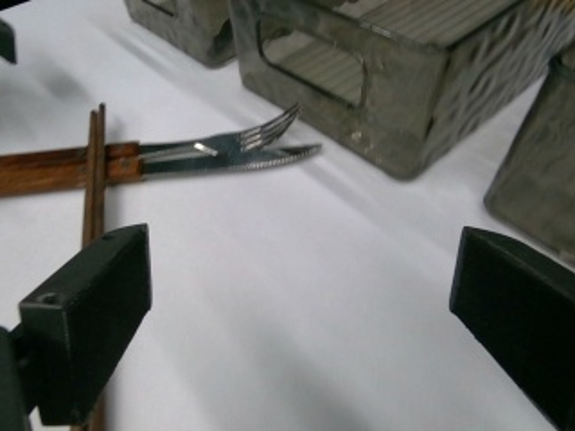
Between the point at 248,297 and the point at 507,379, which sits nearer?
the point at 507,379

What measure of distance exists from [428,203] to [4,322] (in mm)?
217

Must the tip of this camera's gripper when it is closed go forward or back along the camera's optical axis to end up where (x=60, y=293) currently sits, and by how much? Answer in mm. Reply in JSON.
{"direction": "back", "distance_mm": 49}

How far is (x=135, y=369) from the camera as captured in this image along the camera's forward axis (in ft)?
0.52

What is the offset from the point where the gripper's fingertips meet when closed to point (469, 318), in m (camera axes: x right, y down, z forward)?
(0.041, 0.018, -0.019)

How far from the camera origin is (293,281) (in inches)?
7.16

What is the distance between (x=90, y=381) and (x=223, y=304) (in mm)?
109

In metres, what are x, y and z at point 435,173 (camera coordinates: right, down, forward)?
(0.081, -0.023, 0.219)

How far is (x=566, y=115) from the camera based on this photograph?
14.5cm

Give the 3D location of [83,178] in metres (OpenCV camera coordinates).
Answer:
(-0.121, -0.022, 0.223)

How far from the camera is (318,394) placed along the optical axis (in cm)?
15.0

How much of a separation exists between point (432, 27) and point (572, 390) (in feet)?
1.03

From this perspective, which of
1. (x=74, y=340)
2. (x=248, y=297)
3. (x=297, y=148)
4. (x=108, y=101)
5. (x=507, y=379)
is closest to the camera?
(x=74, y=340)

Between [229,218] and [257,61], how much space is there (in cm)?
11.1

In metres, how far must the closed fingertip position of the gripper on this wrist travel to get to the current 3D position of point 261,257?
0.08

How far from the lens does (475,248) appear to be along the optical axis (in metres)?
0.09

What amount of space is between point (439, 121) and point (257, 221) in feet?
0.34

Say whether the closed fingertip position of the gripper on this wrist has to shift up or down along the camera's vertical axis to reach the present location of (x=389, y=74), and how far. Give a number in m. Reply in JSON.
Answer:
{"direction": "up", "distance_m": 0.070}

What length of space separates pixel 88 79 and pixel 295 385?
0.29 meters

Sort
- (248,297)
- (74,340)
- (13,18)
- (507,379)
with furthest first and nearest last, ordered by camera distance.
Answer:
(13,18) > (248,297) > (507,379) > (74,340)

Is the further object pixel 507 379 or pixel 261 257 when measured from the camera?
pixel 261 257

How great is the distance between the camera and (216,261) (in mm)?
191

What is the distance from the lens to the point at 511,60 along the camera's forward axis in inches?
8.27

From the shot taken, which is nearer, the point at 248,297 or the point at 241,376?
the point at 241,376

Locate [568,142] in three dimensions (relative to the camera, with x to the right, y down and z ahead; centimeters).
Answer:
(10.3, -2.7, 15.0)

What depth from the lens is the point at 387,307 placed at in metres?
0.17

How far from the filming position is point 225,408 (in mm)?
148
